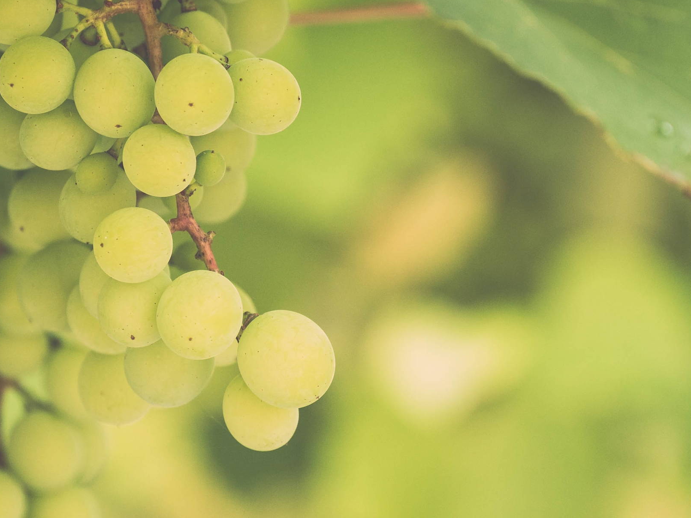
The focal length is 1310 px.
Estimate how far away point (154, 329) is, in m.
0.213
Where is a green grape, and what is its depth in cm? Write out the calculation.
Location: (285, 359)
Edges: (249, 323), (321, 395)
Apparent size = sqrt((321 - 249)^2 + (395 - 323)^2) = 102 px
Physical size: about 1.6 cm
Depth = focal length * physical size / apparent size = 1310 * 1.6 / 102 = 20.5 cm
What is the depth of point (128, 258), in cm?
20.4
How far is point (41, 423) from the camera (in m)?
0.279
